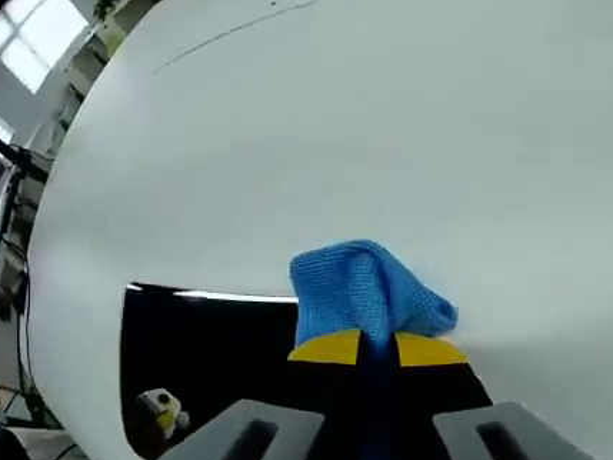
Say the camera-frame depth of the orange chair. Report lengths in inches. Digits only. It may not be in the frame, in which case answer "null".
null

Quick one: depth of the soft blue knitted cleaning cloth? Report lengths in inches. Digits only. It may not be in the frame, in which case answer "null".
4.5

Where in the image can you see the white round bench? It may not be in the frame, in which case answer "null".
column 459, row 109

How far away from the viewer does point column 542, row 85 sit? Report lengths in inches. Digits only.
5.5

